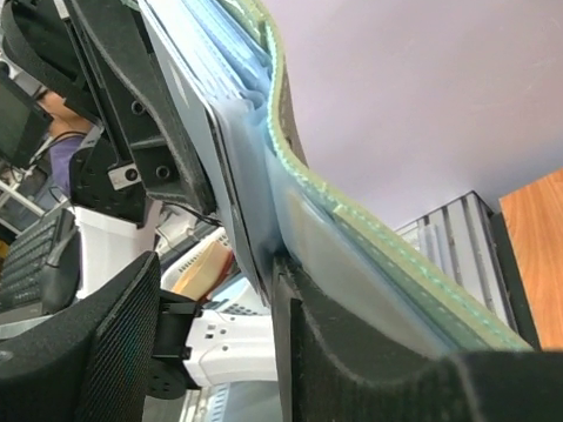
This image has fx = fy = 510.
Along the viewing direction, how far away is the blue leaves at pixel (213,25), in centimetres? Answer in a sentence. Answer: The camera is separated from the blue leaves at pixel (213,25) by 11.4 cm.
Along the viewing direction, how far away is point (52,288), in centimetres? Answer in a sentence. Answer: The camera is separated from point (52,288) by 55.6 cm.
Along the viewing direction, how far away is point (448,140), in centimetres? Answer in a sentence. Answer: The camera is separated from point (448,140) by 68.0 cm.
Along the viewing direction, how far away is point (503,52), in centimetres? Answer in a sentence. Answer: The camera is separated from point (503,52) by 59.2 cm.
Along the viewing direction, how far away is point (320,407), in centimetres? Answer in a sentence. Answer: The camera is separated from point (320,407) by 6.5 cm.
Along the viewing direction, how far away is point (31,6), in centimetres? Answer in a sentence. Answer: The camera is separated from point (31,6) by 26.5 cm.
